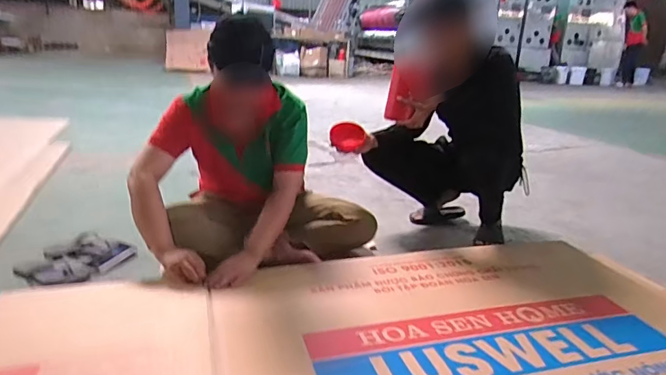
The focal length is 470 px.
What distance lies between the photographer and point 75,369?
838mm

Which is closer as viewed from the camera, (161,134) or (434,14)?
(161,134)

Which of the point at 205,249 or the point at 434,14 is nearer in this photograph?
the point at 205,249

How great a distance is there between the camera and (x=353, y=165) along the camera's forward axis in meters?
2.592

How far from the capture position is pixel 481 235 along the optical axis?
5.460 feet

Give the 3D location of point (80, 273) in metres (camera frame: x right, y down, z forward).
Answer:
(-0.737, 0.252, 1.361)

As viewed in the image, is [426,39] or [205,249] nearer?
[205,249]

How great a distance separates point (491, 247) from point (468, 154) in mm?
421

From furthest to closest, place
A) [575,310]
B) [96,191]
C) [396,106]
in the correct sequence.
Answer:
[96,191]
[396,106]
[575,310]

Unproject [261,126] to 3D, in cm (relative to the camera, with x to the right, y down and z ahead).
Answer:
(-20.7, -17.7, 136.0)

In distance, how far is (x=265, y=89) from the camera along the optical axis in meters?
1.328

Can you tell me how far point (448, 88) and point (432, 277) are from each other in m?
0.695

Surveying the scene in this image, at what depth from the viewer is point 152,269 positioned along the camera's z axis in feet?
4.718

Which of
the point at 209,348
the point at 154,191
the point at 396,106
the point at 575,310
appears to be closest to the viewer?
the point at 209,348

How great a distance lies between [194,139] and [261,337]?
0.652m

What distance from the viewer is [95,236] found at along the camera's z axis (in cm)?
156.0

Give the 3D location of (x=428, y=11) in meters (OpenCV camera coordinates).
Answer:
(0.325, -0.597, 1.579)

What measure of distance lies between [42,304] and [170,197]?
1595 millimetres

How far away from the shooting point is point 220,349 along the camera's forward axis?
91.6 cm

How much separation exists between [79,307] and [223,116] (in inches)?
24.27

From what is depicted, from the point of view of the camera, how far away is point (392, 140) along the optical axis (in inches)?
72.69

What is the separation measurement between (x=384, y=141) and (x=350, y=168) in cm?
70.0

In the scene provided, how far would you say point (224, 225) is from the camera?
4.375ft
